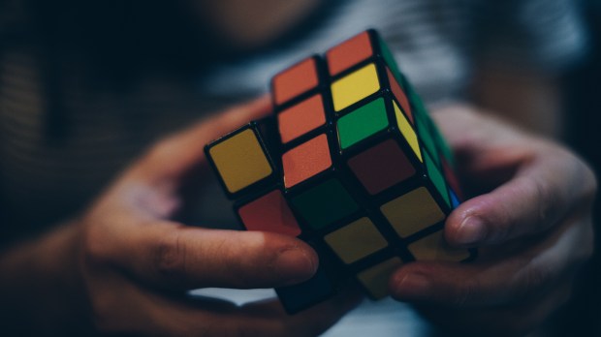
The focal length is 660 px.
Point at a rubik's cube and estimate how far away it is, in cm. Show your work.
Position in the image: (343, 169)
Endpoints: (304, 59), (386, 293)
Size in the image = sqrt((386 - 304)^2 + (293 - 59)^2) = 248 px
Actual size: about 7.1 cm
Distance from the camera = focal length * actual size / size in the image = 660 * 7.1 / 248 = 18.9 cm
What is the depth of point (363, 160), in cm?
17.9
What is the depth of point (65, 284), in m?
0.266
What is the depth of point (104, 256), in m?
0.227
